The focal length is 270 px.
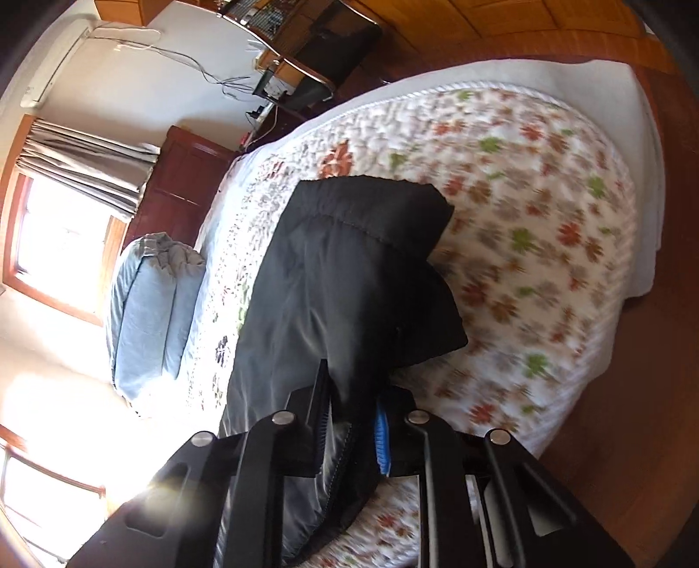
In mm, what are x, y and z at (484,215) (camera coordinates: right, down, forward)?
(72, -44, 124)

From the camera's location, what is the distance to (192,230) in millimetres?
1628

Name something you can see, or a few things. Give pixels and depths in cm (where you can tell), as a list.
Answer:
- dark cabinet [183,183]: 150.3 cm
- quilt [545,239]: 10.1 cm
- black pants [350,285]

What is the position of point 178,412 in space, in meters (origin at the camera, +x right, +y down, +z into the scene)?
(-0.777, 0.523, 0.964)

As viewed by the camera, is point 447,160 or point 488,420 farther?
point 447,160

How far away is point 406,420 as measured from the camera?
0.075m

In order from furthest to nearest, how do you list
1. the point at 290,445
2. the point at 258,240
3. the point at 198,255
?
the point at 198,255 > the point at 258,240 > the point at 290,445

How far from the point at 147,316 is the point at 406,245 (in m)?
1.126

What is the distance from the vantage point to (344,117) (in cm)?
29.1

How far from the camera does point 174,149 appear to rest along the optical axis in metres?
1.389

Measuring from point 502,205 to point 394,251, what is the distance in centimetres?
7.2

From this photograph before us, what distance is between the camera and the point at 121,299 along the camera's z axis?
2.819 feet

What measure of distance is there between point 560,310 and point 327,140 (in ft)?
1.061

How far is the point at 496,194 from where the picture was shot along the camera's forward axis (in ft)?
0.396

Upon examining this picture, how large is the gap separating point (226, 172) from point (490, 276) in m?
1.972

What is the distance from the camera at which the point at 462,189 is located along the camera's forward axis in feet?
0.447

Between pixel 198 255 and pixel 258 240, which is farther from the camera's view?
pixel 198 255

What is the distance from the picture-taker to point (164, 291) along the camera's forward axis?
868mm
